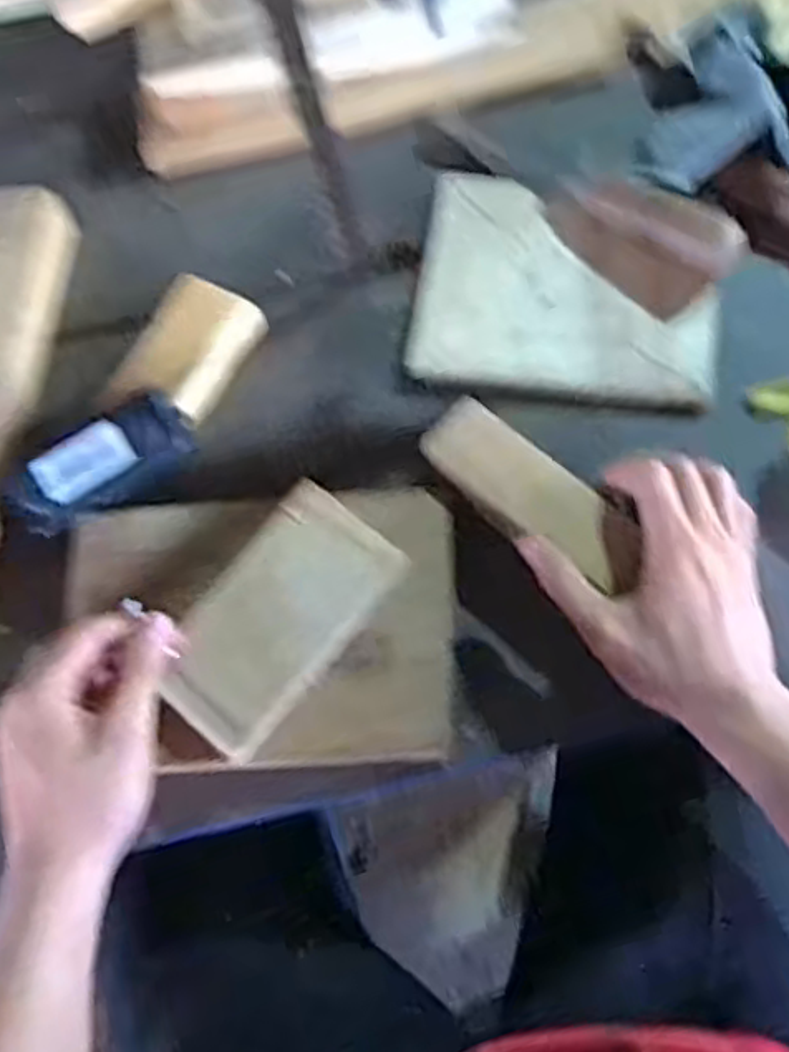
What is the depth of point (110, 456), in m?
0.558
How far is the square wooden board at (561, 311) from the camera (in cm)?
62.1
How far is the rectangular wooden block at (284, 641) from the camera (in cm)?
52.5
